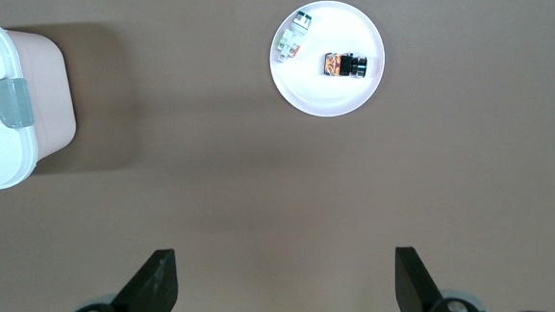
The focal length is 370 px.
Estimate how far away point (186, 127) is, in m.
0.65
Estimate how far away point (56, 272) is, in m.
0.71
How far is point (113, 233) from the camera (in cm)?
69.1
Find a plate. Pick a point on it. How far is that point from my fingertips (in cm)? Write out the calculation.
Where the fingertips would meet: at (285, 255), depth ~ 16.4 cm
Plate: at (340, 29), depth ~ 60.0 cm
Forward = object depth - fingertip depth = 60.0 - 16.4 = 43.6 cm
Right of the fingertips ~ 6.1 cm
Down from the fingertips ~ -20.6 cm
Total distance = sqrt(forward**2 + right**2 + down**2) = sqrt(43.6**2 + 6.1**2 + (-20.6)**2) = 48.6 cm
